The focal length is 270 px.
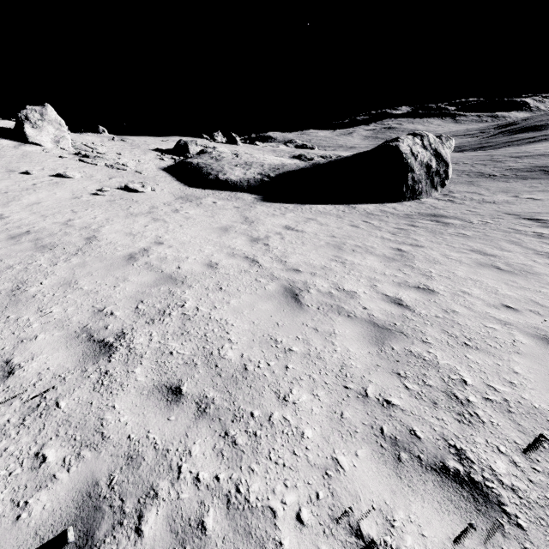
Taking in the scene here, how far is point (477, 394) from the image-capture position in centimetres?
310

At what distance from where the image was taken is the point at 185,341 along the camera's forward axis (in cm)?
380

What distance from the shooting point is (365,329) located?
4.23 m

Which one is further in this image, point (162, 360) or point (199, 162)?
point (199, 162)

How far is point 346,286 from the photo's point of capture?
5805 mm

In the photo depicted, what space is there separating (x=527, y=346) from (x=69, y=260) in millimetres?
8807

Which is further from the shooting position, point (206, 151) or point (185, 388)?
point (206, 151)

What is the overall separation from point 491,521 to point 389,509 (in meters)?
0.73

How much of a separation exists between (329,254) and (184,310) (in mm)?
4717

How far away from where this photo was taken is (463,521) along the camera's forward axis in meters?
2.01

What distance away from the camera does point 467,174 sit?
103 feet

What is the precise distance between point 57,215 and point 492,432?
13.1 meters

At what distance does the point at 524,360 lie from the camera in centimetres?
365

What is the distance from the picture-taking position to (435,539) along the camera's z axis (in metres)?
1.91

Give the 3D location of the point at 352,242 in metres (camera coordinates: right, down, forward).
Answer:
(2.71, -1.11, 9.46)

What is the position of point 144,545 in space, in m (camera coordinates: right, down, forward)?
(-0.87, 1.81, 1.83)

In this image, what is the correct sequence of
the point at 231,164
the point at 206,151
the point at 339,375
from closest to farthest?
the point at 339,375, the point at 231,164, the point at 206,151

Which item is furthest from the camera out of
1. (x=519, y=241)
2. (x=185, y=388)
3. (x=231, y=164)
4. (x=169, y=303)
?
(x=231, y=164)

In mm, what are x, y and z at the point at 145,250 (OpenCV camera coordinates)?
(-3426, -649, 7285)

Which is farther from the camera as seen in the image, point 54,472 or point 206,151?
point 206,151

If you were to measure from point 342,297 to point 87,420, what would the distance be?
4.20 m

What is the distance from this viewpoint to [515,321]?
183 inches

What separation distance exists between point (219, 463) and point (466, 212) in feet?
64.2
